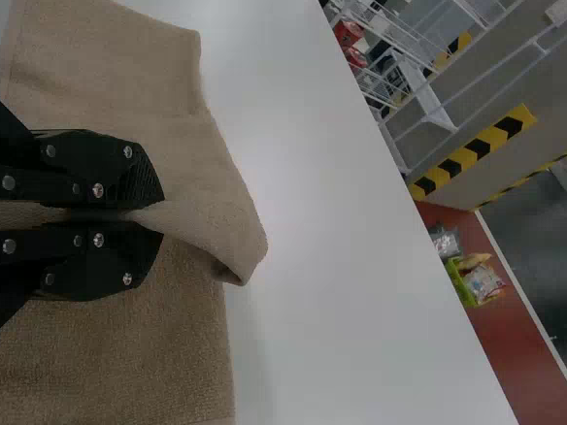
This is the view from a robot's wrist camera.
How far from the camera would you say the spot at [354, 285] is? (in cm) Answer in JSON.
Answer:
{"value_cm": 41.4}
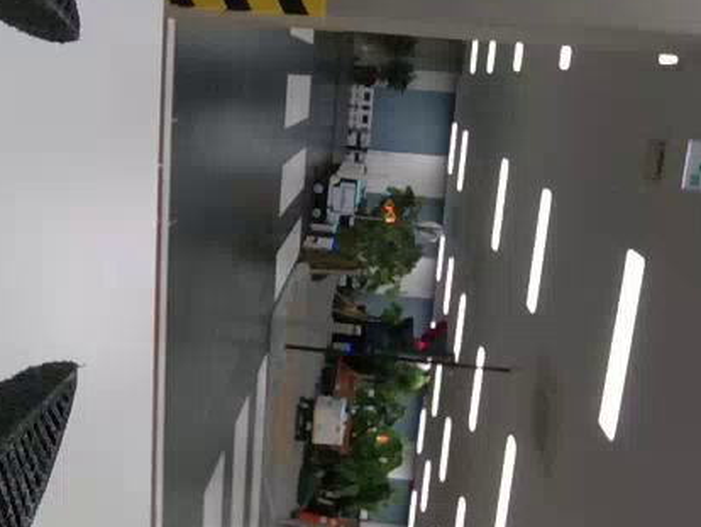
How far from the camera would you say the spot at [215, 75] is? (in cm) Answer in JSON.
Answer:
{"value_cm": 391.1}
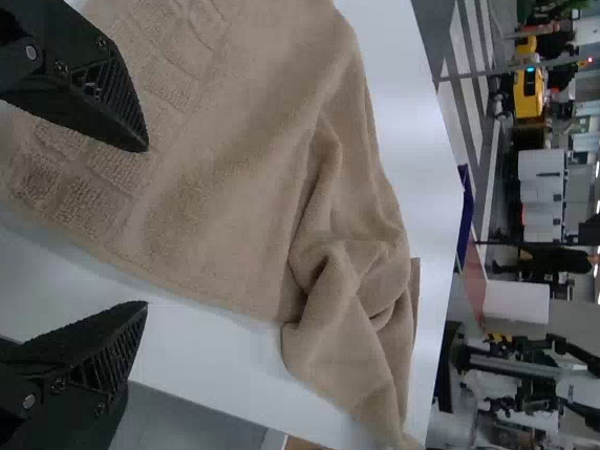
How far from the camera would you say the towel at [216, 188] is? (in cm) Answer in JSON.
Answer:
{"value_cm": 26.8}
